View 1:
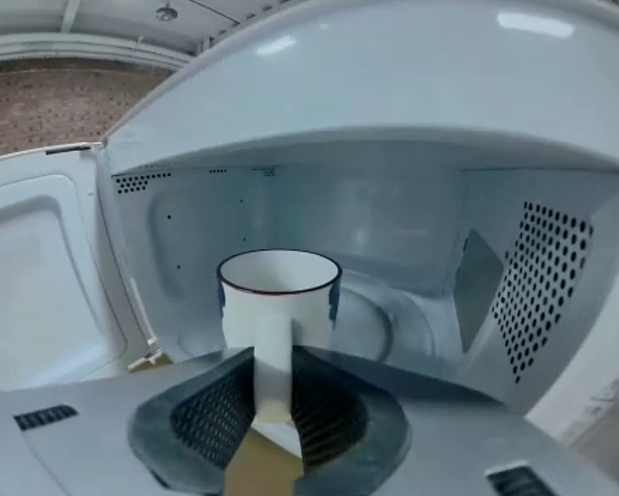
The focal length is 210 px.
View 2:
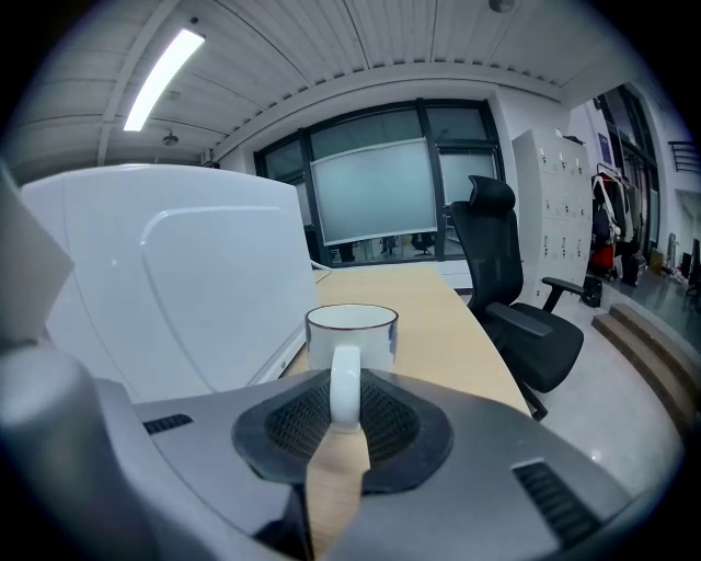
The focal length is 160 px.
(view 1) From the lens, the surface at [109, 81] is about 1.40 m away.
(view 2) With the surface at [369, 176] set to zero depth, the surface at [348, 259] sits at 0.56 m.
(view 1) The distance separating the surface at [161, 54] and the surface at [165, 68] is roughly 0.39 m.
